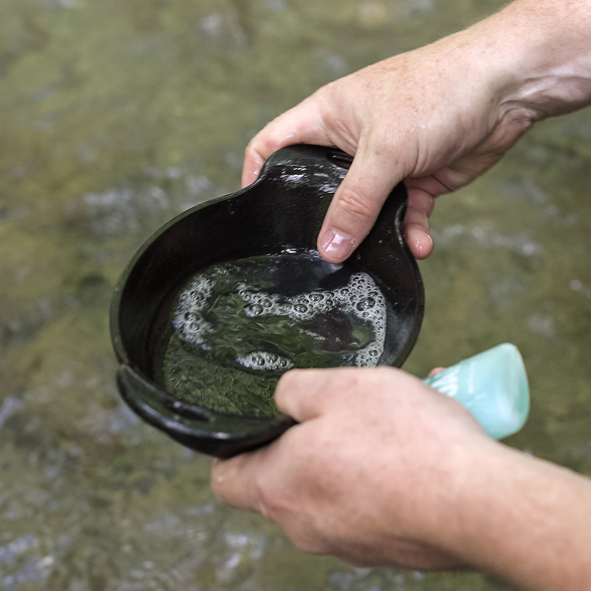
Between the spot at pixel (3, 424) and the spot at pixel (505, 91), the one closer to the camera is the spot at pixel (505, 91).
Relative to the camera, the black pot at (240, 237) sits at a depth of 0.485 meters.
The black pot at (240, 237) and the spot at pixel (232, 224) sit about 0.010 meters from each other.
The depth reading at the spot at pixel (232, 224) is 0.478 meters.
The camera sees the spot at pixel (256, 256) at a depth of 0.493 meters.
